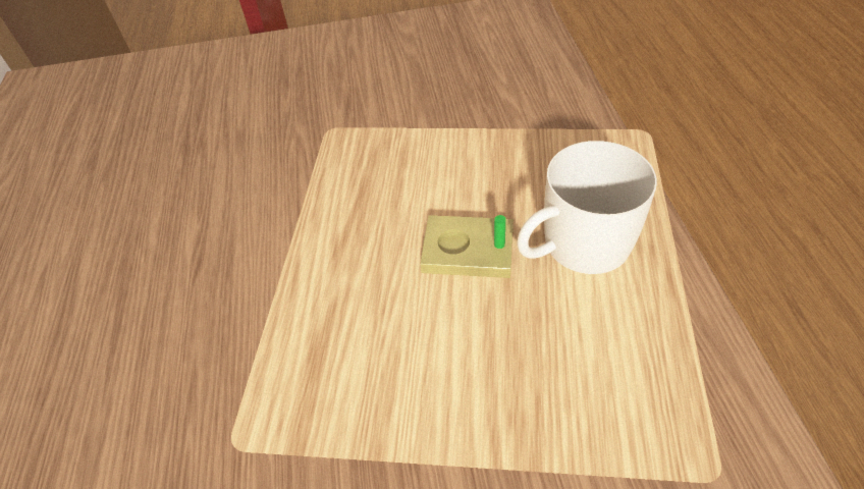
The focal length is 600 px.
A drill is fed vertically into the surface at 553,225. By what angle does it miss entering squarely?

Roughly 87°.

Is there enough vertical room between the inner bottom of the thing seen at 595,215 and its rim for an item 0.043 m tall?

Yes.

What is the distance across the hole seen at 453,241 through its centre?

Roughly 0.032 m.

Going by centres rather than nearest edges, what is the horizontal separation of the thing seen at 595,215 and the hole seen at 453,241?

Roughly 0.133 m.

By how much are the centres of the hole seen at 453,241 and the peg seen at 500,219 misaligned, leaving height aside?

Roughly 0.045 m.

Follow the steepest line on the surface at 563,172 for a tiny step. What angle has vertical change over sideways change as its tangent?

Roughly 89°.

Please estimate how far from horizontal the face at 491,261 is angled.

Roughly 0°.

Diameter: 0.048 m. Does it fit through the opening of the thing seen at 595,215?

Yes.

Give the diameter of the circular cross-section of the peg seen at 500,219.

Roughly 0.011 m.

